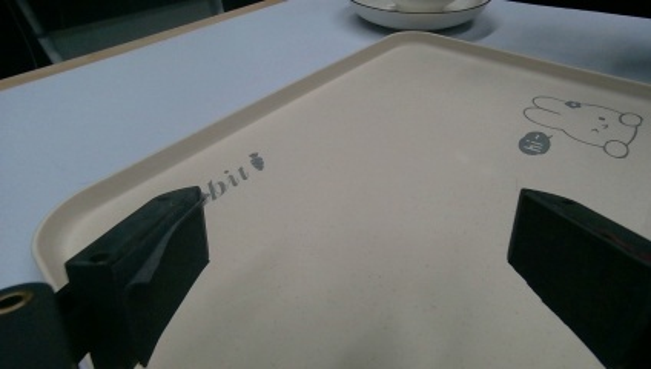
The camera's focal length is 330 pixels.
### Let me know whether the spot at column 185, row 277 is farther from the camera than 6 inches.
nope

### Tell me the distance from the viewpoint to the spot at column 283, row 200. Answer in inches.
Its depth is about 8.4 inches.

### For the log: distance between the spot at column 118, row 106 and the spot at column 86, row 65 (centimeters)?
They're about 12.7 centimeters apart.

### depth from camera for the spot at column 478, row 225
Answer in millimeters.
I'd say 194 millimeters.

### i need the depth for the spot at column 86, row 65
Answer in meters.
Estimated at 0.380 meters.

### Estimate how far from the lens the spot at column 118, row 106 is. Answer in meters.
Looks like 0.309 meters.

